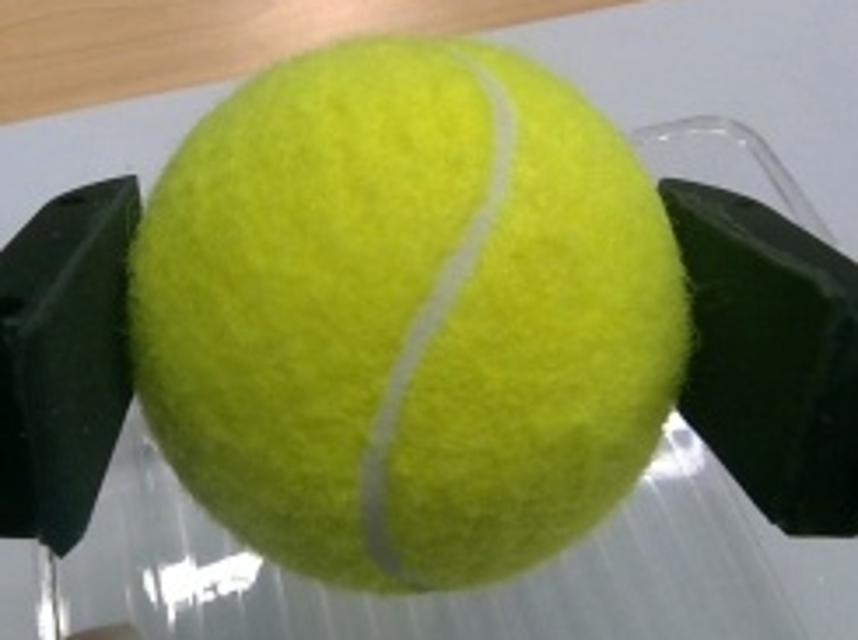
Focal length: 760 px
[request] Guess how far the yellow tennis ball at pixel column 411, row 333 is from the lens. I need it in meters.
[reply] About 0.08 m.
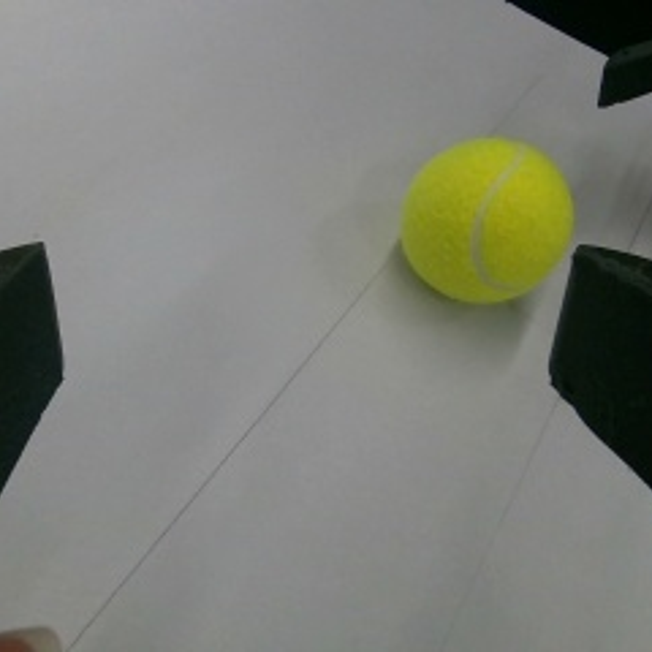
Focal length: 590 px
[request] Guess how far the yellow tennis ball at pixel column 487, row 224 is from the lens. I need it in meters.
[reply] About 0.21 m.
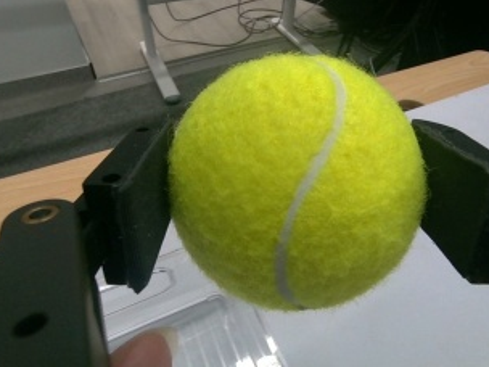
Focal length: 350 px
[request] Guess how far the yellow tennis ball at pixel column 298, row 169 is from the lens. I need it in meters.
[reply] About 0.08 m.
